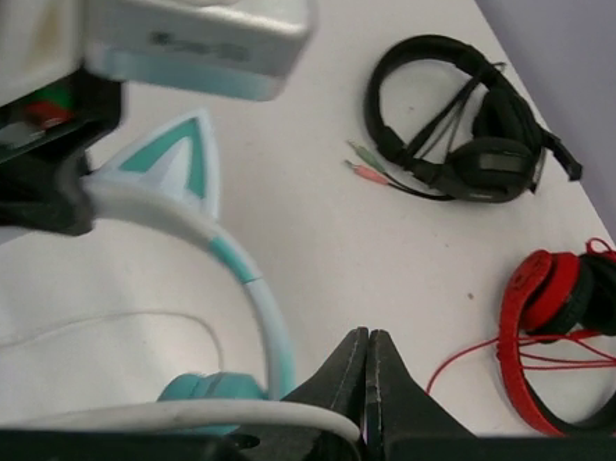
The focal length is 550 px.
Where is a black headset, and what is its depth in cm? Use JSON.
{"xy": [497, 165], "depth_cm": 50.8}
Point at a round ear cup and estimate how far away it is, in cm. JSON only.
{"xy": [615, 311], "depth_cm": 52.6}
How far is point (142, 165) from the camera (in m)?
0.219
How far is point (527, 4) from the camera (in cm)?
61.6
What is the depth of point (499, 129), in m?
0.548
